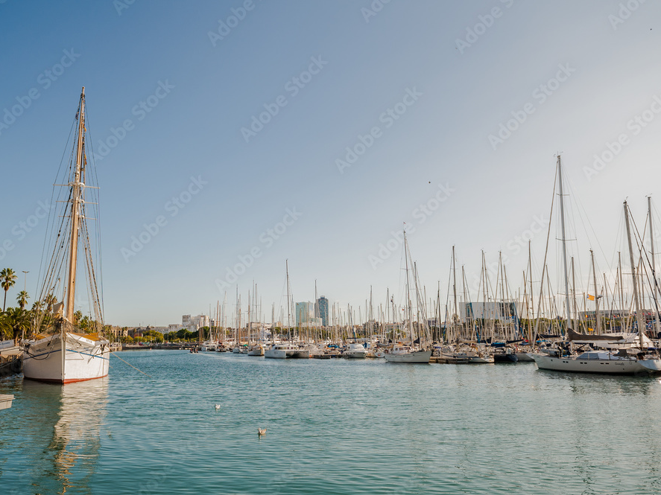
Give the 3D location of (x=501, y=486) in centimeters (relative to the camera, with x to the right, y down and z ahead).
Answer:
(516, 722, 1371)

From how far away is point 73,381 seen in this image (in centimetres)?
3814

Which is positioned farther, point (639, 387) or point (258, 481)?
point (639, 387)

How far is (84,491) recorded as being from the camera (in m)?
13.3

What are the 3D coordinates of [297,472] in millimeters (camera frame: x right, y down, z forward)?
(-1099, 7535, 15160)

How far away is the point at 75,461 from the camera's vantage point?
16364mm

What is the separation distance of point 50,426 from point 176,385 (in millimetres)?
22589

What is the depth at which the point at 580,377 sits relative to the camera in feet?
147

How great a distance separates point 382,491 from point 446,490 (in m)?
1.89

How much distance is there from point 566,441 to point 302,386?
88.0 feet

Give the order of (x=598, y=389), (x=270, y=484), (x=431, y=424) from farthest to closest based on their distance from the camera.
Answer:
(x=598, y=389) → (x=431, y=424) → (x=270, y=484)

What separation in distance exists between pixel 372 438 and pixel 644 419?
49.6 feet

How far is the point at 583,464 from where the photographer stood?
15915 millimetres

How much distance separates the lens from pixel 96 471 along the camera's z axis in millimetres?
15250

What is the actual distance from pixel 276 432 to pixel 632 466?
14192 millimetres

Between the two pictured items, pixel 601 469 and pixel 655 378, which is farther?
pixel 655 378

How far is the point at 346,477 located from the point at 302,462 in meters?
2.27

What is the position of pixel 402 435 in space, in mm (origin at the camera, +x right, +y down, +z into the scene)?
(3281, 8543, 20630)

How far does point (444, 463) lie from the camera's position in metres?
16.2

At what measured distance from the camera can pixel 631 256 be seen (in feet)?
165

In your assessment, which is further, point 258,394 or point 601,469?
point 258,394

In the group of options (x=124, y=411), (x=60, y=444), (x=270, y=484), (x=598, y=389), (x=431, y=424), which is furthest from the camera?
(x=598, y=389)

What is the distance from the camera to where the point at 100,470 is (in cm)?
1540
